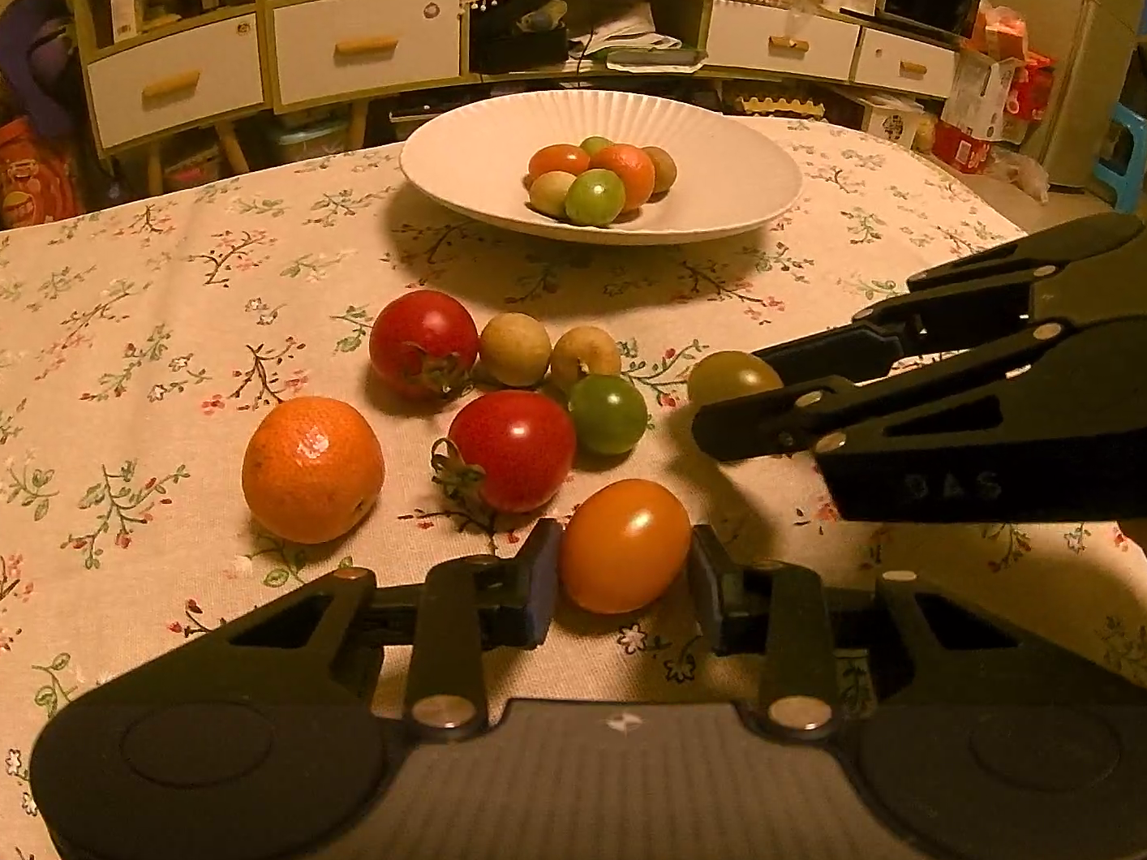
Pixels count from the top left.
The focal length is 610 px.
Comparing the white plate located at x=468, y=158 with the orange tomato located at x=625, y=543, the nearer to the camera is the orange tomato.
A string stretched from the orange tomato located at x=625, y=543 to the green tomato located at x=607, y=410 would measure 5.4 centimeters.
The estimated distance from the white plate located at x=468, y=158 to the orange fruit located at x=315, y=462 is 22.4 centimeters.
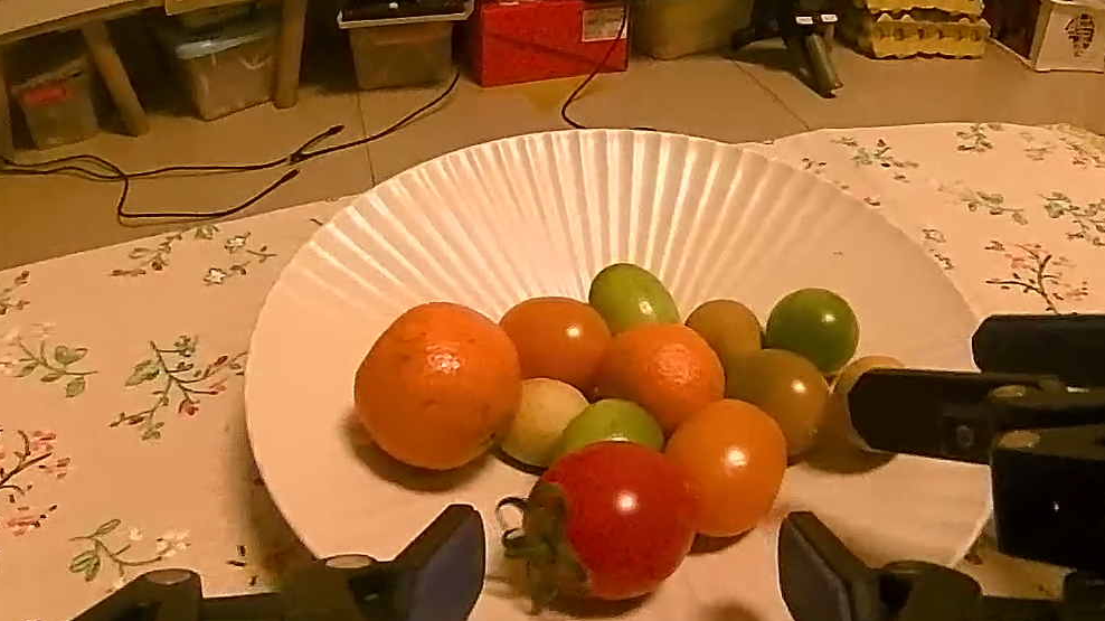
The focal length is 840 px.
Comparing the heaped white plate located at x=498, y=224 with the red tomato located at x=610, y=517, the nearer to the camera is the red tomato.
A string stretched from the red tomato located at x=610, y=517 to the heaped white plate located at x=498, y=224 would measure 14.4 centimeters.
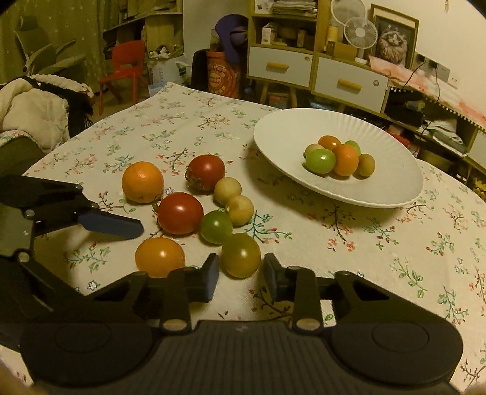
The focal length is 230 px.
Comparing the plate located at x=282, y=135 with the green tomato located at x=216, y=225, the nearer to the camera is the green tomato.
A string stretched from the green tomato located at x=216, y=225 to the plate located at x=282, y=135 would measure 16.2 centimeters.
